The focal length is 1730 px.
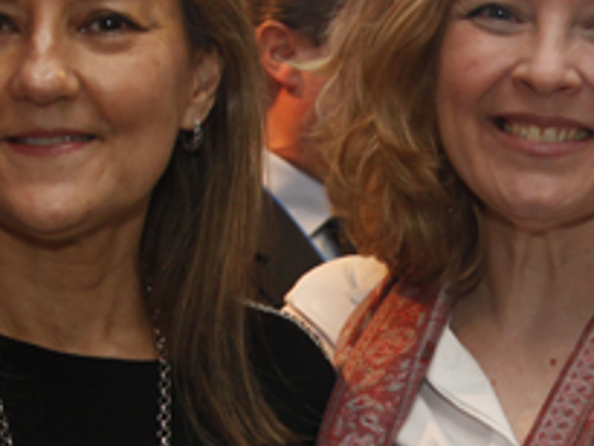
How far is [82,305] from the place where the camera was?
1700 mm

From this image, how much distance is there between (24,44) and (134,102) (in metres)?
0.10

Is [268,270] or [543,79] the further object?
[268,270]

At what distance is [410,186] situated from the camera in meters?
1.81

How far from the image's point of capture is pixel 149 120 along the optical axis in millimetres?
1646

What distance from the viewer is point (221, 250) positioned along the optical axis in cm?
175

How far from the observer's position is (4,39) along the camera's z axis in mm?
1617

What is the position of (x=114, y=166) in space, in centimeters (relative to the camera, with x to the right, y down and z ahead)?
(-16, -5, 162)

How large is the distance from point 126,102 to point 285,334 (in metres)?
0.34

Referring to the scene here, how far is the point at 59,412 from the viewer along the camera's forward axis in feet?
5.32

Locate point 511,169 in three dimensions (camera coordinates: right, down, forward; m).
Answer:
(0.21, -0.05, 1.68)

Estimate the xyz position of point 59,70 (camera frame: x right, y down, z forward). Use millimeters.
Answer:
(-201, -131, 1579)

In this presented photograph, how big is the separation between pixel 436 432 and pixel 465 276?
21cm

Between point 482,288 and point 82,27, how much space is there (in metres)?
0.50

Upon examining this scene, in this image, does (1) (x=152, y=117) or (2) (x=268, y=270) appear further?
(2) (x=268, y=270)

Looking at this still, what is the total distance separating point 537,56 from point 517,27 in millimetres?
50

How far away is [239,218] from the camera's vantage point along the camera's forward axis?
1.78m

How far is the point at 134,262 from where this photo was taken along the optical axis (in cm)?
175

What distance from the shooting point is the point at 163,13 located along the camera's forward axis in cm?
165

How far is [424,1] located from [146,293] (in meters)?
0.40
